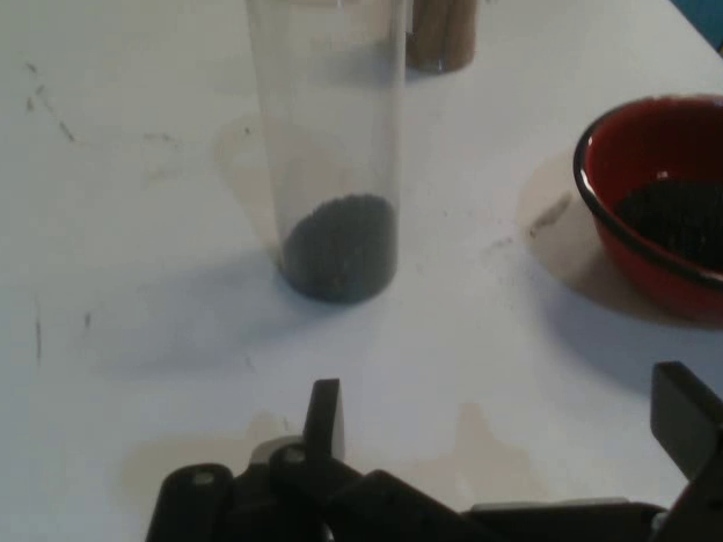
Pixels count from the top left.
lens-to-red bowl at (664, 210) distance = 37.4 centimeters
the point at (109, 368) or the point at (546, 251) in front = The point at (109, 368)
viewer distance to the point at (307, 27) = 25.6 centimeters
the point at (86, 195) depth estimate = 42.3 centimeters
